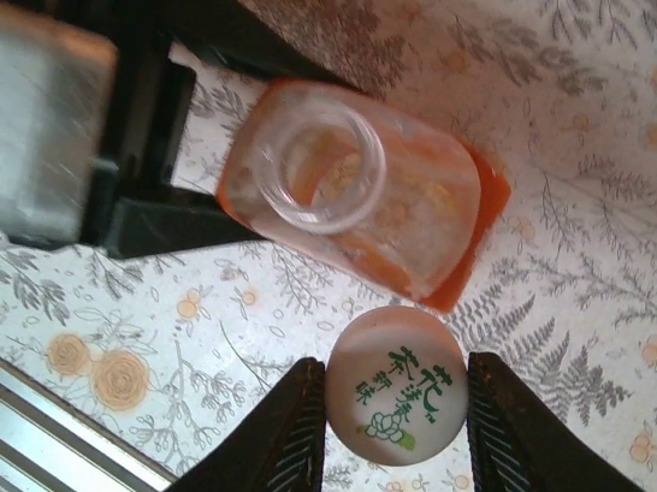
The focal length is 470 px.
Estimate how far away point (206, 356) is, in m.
0.30
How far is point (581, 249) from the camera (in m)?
0.29
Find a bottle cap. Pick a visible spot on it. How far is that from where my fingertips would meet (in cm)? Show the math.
Where the fingertips would meet: pixel (396, 377), depth ≈ 9.6 cm
Bottle cap: pixel (394, 386), depth ≈ 9.0 cm
Forward = object depth − fingertip depth = 9.0 − 9.6 = -0.6 cm
Right of the fingertips ≈ -0.1 cm
Down from the fingertips ≈ 0.0 cm
Total distance = √(forward² + right² + down²) = √((-0.6)² + (-0.1)² + 0.0²) = 0.6 cm
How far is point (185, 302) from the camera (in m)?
0.31
